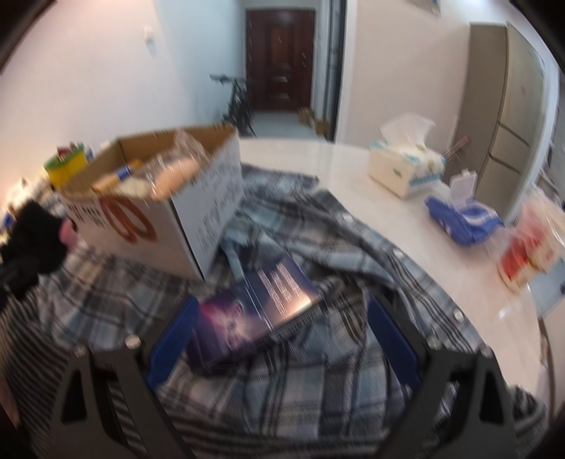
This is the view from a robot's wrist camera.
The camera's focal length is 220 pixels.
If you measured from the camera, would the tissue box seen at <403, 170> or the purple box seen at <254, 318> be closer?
the purple box
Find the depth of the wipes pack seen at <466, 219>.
0.218 m
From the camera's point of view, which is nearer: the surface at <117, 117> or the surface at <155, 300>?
the surface at <155, 300>
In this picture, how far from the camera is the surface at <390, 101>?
1.151 m
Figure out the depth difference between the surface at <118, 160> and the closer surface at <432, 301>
0.075 m
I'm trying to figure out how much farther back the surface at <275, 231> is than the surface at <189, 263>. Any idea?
0.077 m
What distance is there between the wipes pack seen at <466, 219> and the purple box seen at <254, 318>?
0.296 m
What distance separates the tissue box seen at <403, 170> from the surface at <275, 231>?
0.219 m
